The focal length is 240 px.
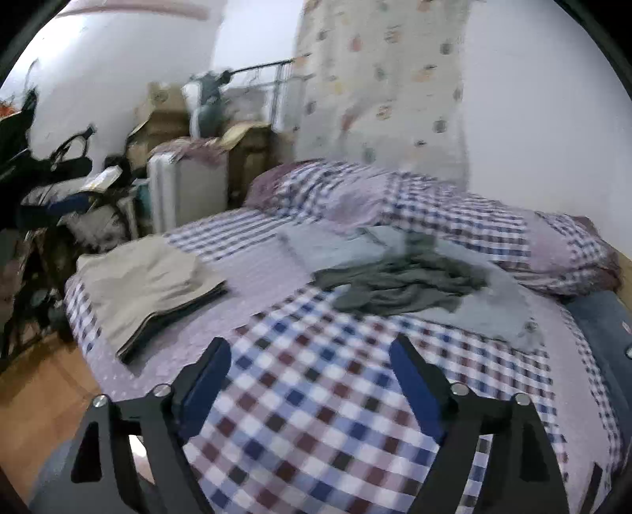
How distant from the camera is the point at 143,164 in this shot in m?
1.136

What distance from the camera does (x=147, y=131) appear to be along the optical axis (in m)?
1.036

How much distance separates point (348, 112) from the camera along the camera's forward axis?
1.248 m

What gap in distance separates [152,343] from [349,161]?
140.2 cm

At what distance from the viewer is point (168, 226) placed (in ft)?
3.807

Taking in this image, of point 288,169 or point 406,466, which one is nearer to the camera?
point 406,466

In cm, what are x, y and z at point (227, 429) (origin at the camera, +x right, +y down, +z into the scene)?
(-10.9, 20.0, 25.3)

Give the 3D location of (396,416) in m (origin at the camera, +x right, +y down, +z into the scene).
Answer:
(0.117, 0.197, 0.282)

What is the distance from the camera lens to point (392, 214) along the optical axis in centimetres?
86.5

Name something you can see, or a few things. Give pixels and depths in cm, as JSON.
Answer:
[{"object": "bed", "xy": [316, 395], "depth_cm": 30.9}, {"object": "crumpled grey-green garment", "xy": [399, 286], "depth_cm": 57.2}]

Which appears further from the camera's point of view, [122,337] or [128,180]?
[128,180]

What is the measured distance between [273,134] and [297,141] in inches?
6.91

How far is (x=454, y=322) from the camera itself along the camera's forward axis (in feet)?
1.597

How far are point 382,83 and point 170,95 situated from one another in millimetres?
1341

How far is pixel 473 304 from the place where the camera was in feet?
1.747

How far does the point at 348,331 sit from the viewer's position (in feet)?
1.484

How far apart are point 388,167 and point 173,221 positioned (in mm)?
1243

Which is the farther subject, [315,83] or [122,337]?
[315,83]
